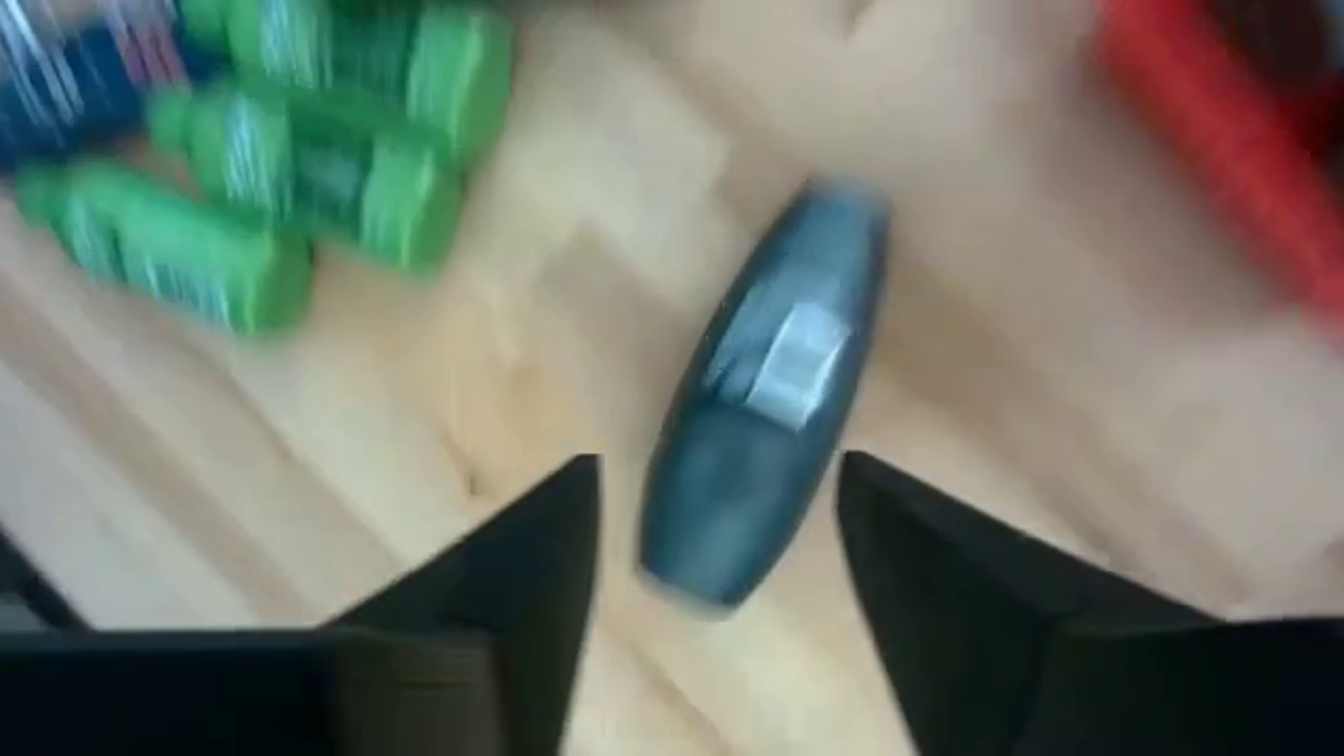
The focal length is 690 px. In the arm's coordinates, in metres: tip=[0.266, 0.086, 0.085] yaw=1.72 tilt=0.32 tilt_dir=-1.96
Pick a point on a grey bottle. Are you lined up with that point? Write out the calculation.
Grey bottle: at (761, 400)
Spot straight below the gripper: (778, 410)
Error right in the picture: about -0.004 m
Error up in the picture: about 0.002 m
Picture right, in the arm's axes = (cos(yaw), sin(yaw)) = (cos(1.72), sin(1.72)) = (-0.149, 0.989)
Picture up, in the arm's axes = (-sin(yaw), cos(yaw)) = (-0.989, -0.149)
Move = error right * picture right + error up * picture up = -0.004 * (-0.149, 0.989) + 0.002 * (-0.989, -0.149) = (-0.001, -0.004) m
Goal = tip + move = (0.266, 0.086) + (-0.001, -0.004) = (0.265, 0.082) m
Length of the move = sqrt((-0.001)^2 + (-0.004)^2) = 0.004 m
Lined up (within 0.02 m)? 0.004 < 0.02, so yes
